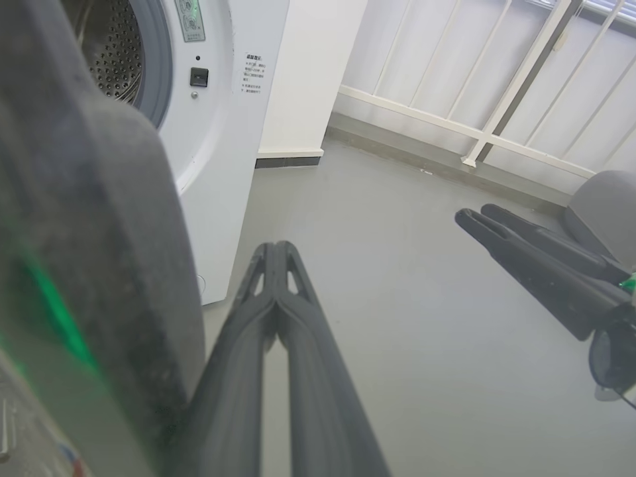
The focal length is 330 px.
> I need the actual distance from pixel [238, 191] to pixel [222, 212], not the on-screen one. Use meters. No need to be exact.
0.04 m
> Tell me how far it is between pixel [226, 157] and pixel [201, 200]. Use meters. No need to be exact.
0.08 m
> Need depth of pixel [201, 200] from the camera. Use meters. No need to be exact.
0.49 m
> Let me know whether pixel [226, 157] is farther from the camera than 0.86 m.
no
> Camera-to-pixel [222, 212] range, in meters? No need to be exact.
0.52 m
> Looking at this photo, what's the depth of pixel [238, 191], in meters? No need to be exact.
0.50 m
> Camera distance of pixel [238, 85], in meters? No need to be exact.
0.41 m
